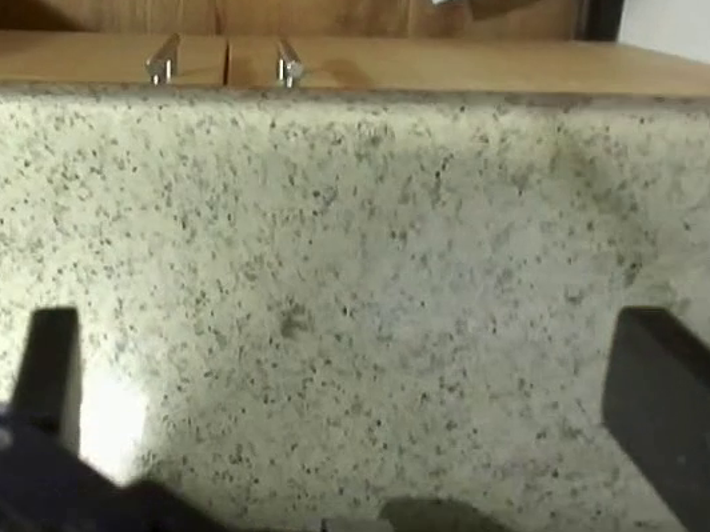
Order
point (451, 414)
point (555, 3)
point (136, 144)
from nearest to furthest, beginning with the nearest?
1. point (136, 144)
2. point (451, 414)
3. point (555, 3)

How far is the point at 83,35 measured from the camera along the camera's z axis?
1.226 m

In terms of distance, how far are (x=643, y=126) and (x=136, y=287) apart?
265 mm

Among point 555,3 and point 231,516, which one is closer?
point 231,516

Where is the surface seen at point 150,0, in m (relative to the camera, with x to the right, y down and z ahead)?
(-0.286, -0.374, 1.345)

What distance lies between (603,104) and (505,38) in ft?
3.022

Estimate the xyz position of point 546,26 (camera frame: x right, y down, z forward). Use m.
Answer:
(0.253, -0.328, 1.403)

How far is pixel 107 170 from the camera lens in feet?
1.585

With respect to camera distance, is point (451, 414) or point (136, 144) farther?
point (451, 414)

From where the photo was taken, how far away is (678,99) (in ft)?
1.712

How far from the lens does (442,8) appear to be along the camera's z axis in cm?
138.7

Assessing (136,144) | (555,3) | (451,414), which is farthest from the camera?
(555,3)

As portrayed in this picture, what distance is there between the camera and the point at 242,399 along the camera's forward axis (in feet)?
1.750

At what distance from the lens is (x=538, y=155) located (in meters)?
0.510

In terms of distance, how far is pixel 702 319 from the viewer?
55.1 cm

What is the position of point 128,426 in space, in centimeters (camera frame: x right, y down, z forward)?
(-12.5, 8.9, 53.0)

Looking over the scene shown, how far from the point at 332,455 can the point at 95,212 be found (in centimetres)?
18.9

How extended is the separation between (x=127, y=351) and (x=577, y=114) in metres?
0.258

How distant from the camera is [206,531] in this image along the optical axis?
3.61 inches

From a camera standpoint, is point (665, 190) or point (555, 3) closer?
point (665, 190)

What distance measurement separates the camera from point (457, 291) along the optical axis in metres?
0.528

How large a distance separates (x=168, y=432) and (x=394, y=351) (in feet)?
0.430

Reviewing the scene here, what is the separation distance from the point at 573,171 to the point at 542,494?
0.183 meters
